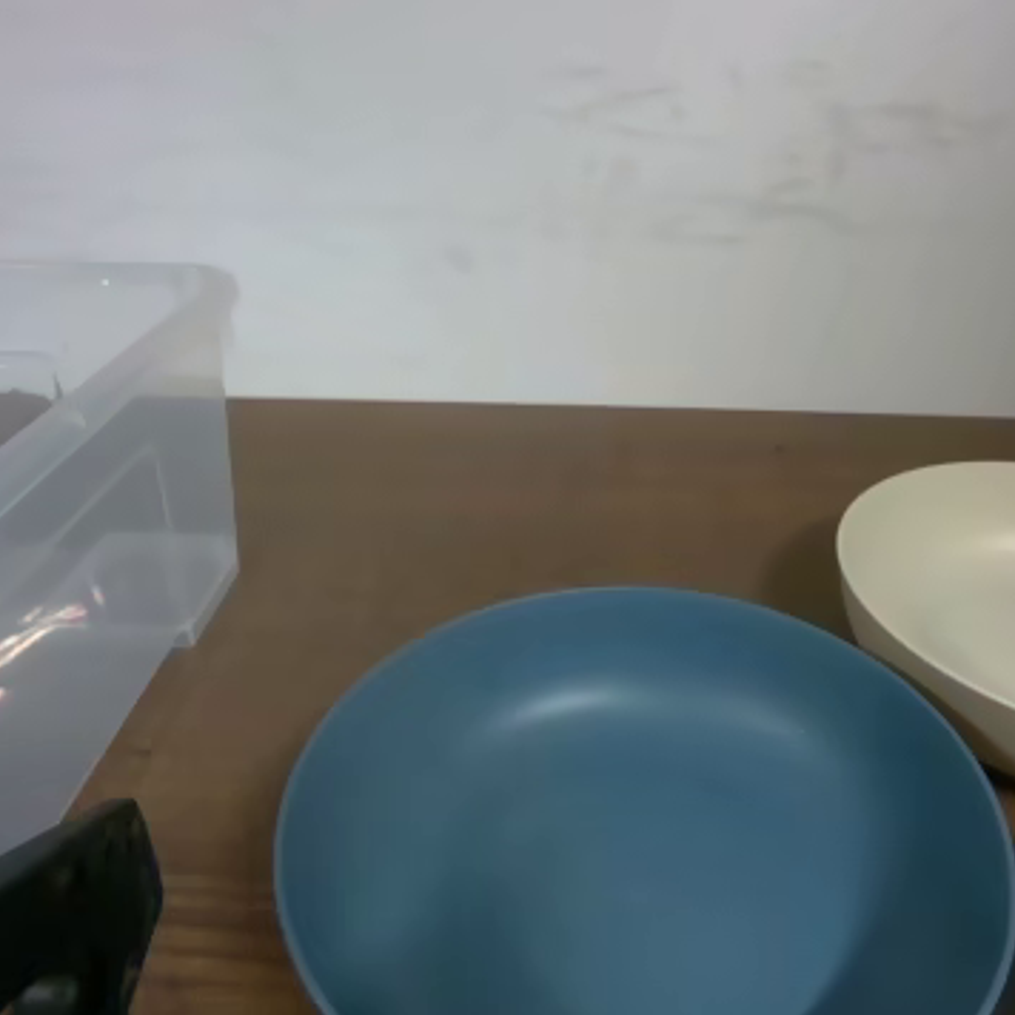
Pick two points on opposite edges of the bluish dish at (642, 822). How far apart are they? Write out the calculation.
True size ≈ 19.9 cm
Edges: (283, 806), (996, 806)
Size in pixels = 996 − 283 = 713 px
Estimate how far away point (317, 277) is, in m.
0.60
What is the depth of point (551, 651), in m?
0.34
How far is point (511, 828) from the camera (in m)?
0.31
